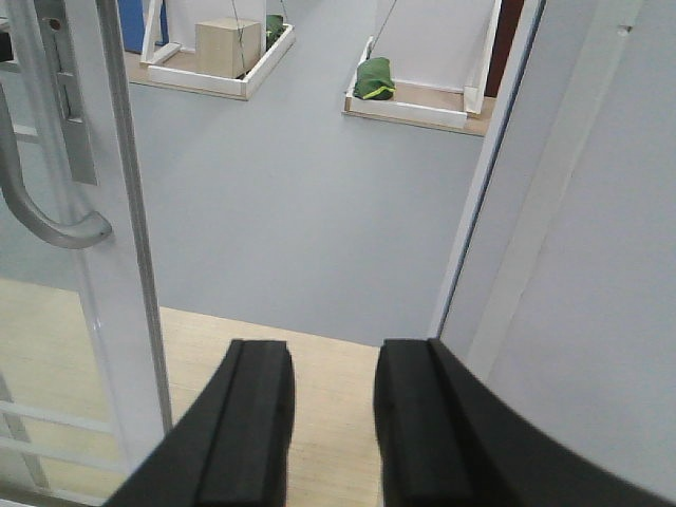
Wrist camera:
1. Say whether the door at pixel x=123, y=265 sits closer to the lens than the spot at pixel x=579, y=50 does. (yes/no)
no
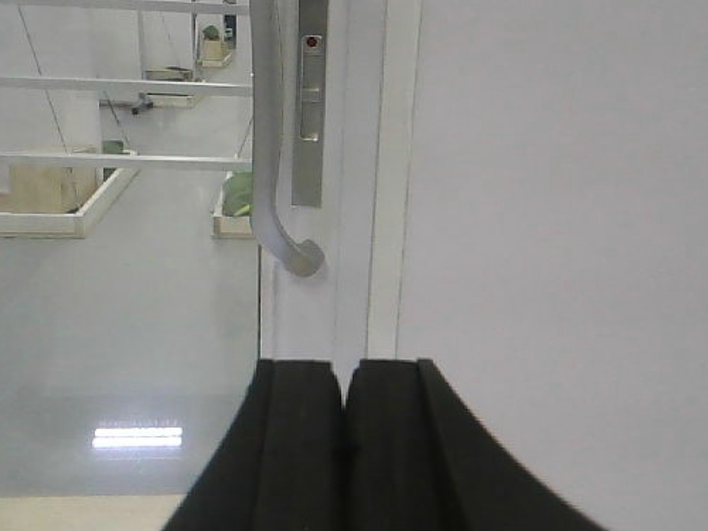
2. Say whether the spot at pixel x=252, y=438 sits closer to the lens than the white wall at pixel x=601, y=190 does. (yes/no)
yes
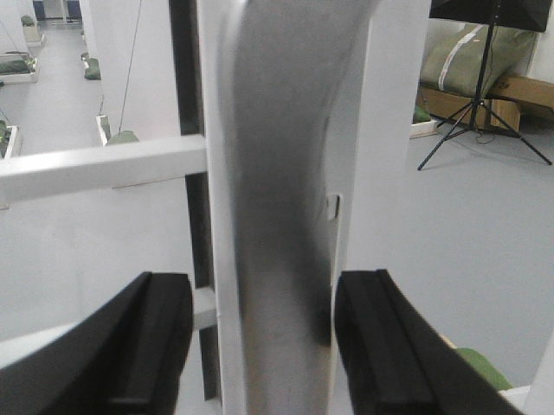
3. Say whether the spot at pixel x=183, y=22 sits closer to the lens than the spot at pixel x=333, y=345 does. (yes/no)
no
